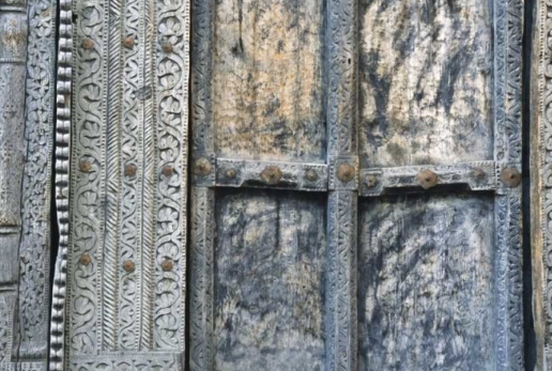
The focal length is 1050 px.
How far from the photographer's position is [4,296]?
2.82 m

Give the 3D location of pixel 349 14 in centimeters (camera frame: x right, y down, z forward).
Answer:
(21, -50, 304)

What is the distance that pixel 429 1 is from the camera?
3.10 m

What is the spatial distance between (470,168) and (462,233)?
19 cm

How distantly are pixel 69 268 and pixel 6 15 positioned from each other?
2.36 ft

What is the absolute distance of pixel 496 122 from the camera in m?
3.05

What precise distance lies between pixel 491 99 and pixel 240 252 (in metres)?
0.86

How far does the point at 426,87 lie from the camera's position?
3.09 meters

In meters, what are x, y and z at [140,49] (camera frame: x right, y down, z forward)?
(-0.38, -0.38, 2.93)

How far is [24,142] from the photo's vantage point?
2.85 m

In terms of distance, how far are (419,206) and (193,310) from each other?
0.72 meters

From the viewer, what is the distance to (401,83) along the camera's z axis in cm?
309

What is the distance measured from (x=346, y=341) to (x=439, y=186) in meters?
0.52

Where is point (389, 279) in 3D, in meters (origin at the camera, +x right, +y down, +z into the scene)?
(0.33, 0.27, 3.06)

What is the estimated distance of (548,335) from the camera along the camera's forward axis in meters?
2.94

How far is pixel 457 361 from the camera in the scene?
10.0 feet

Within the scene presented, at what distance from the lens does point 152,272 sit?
291 centimetres

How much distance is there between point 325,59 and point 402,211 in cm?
50
